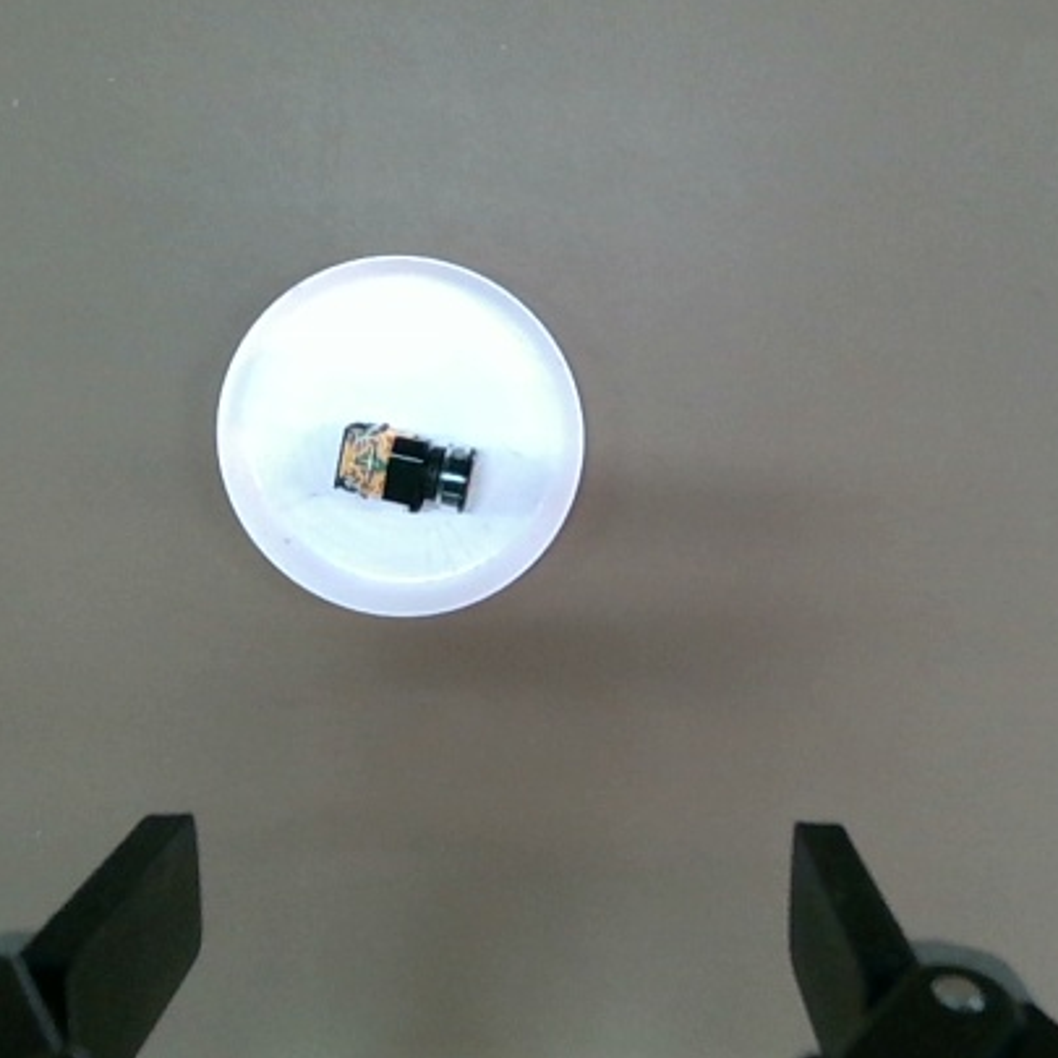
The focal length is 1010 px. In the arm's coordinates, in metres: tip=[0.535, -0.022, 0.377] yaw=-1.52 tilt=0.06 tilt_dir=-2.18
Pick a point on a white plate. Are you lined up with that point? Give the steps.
White plate: pixel (416, 346)
Going straight down, the gripper lands at: (511, 487)
Offset right in the image ~ -0.047 m
Offset up in the image ~ 0.073 m
Image right, in the arm's axes = (cos(yaw), sin(yaw)) = (cos(-1.52), sin(-1.52)) = (0.051, -0.999)
Image up, in the arm's axes = (-sin(yaw), cos(yaw)) = (0.999, 0.051)
Move = offset right * image right + offset up * image up = -0.047 * (0.051, -0.999) + 0.073 * (0.999, 0.051) = (0.071, 0.051) m
Goal = tip + move = (0.535, -0.022) + (0.071, 0.051) = (0.606, 0.029) m
Distance to move = sqrt(0.071**2 + 0.051**2) = 0.087 m
Lined up (within 0.02 m)? 0.087 >= 0.02, so no
